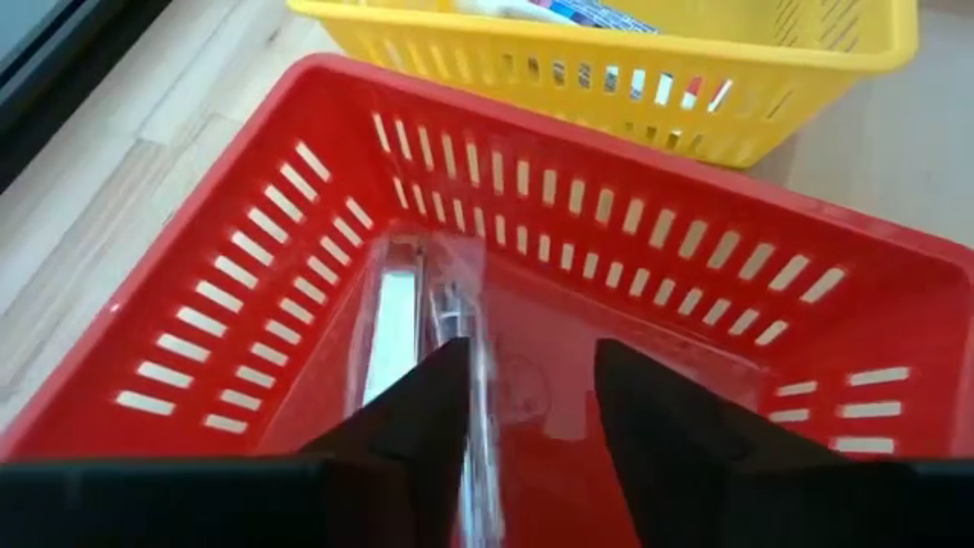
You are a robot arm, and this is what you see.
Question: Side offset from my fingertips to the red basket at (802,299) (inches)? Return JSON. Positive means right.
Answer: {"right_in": 2.4}

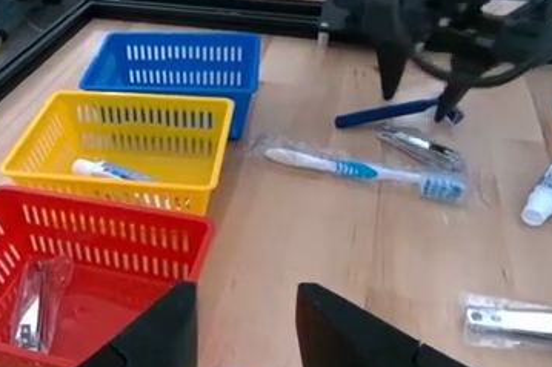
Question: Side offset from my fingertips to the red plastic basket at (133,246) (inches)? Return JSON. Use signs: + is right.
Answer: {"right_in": -2.3}

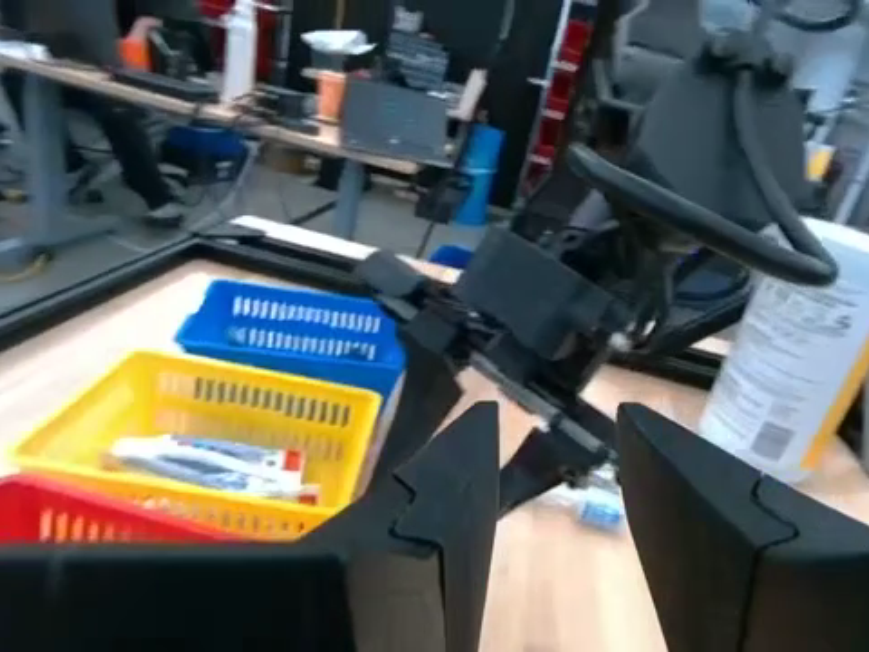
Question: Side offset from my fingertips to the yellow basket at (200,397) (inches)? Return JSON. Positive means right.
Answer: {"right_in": -8.1}

